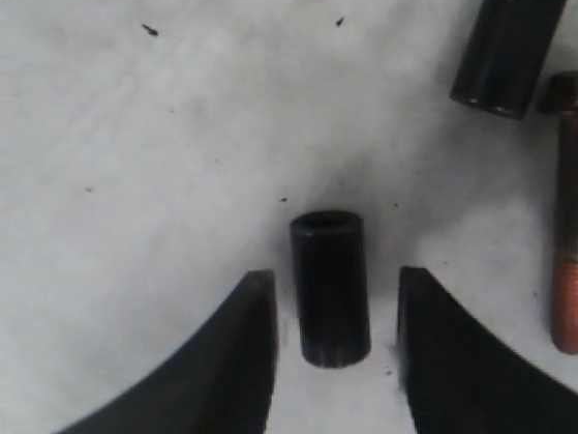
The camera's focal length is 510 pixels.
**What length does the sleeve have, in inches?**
1.5 inches.

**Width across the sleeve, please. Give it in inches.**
0.7 inches.

